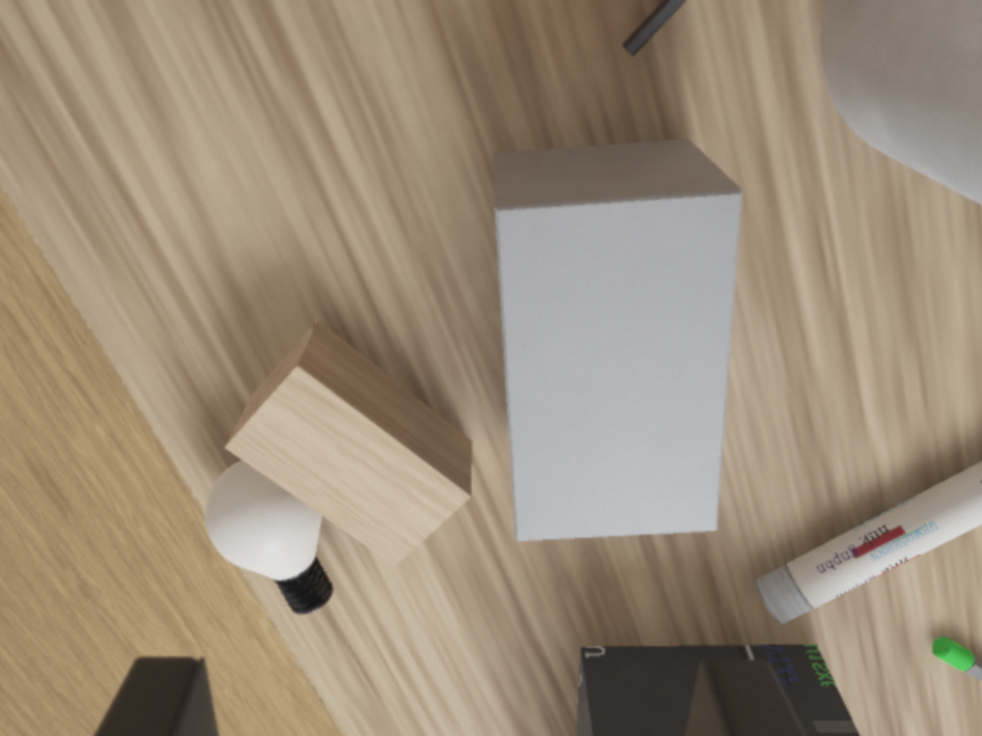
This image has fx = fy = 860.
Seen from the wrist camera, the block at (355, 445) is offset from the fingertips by 3.1 cm to the left.
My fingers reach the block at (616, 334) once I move 3.9 cm to the right, 1.3 cm up and 10.4 cm forward.
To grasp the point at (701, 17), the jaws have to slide right.
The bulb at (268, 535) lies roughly 15.5 cm from the fingertips.
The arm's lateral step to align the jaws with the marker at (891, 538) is 14.7 cm to the right.
